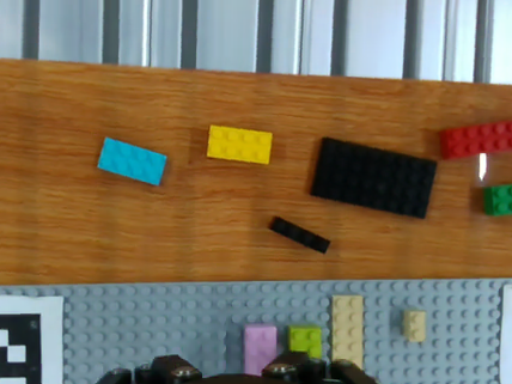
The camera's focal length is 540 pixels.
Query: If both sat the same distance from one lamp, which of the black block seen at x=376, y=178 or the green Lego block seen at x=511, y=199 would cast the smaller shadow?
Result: the green Lego block
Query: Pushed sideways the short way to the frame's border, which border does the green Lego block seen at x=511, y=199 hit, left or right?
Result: right
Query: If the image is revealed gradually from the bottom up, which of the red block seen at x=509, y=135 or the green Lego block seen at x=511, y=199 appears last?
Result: the red block
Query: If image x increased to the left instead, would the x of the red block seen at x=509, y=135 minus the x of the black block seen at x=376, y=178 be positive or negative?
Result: negative
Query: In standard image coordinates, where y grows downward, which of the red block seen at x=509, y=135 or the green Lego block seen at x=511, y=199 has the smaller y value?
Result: the red block
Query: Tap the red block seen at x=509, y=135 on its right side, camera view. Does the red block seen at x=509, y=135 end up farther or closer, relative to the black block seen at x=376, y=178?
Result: closer
